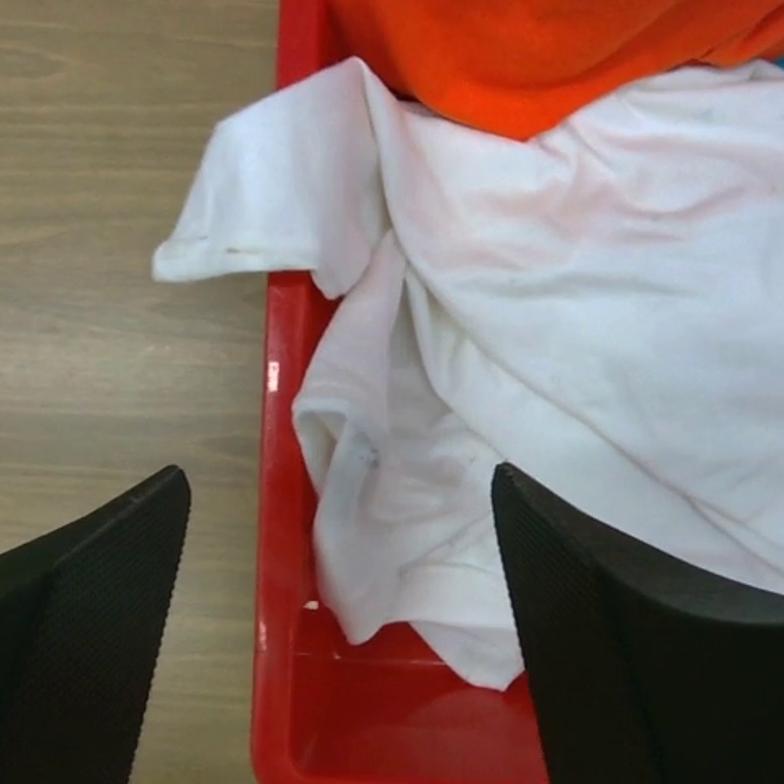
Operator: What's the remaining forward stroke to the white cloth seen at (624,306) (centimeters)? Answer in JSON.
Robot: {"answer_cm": 8.5}
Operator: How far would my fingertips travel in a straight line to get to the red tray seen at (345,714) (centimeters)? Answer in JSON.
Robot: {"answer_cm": 13.3}
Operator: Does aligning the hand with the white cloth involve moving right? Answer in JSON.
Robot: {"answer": true}
